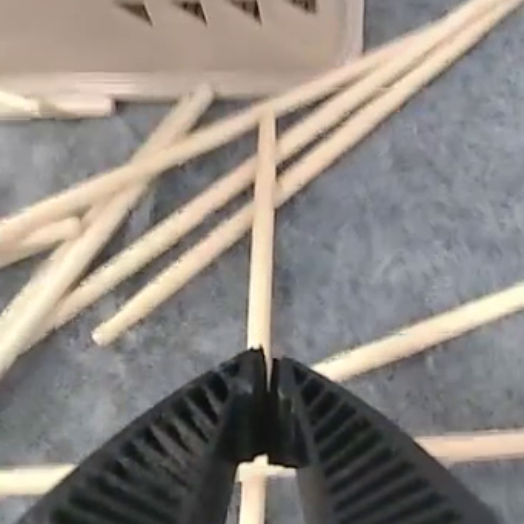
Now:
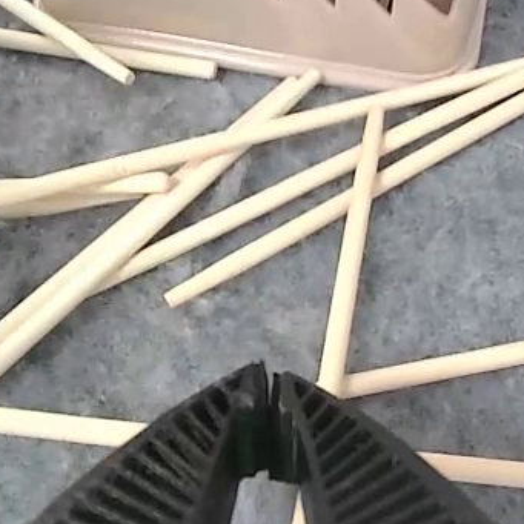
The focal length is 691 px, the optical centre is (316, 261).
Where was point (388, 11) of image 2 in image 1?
[257, 19]
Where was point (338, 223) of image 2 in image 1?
[248, 236]
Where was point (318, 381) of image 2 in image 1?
hidden
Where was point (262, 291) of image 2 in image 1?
[185, 314]
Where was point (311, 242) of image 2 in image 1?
[226, 258]
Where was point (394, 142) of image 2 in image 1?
[289, 146]
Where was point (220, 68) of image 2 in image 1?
[117, 102]
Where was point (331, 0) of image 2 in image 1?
[201, 18]
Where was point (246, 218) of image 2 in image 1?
[163, 245]
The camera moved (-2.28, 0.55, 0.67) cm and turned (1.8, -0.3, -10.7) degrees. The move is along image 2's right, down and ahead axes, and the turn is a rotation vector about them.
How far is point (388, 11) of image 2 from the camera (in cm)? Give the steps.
Same point in image 1: (257, 19)
Lens distortion: small
Corrected for the turn = (257, 19) rotated by (-1.8, 0.3, 10.7) degrees = (305, 37)
Disparity in x = 305 - 388 = -83 px
Pixels from centre = 305 - 316 = -11 px
Depth = (focal length * move right - pixels from centre * move ahead) / disparity = (691 * (-2.28) - (-11) * 0.67) / (-83) = (-1575.48 - (-7.37)) / (-83) = -1568.11 / (-83) = 18.9 cm
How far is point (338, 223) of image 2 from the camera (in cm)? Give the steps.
Same point in image 1: (248, 236)
Lens distortion: small
Corrected for the turn = (248, 236) rotated by (-1.8, 0.3, 10.7) degrees = (255, 246)
Disparity in x = 255 - 338 = -83 px
Pixels from centre = 255 - 316 = -61 px
Depth = (focal length * move right - pixels from centre * move ahead) / disparity = (691 * (-2.28) - (-61) * 0.67) / (-83) = (-1575.48 - (-40.87)) / (-83) = -1534.61 / (-83) = 18.5 cm
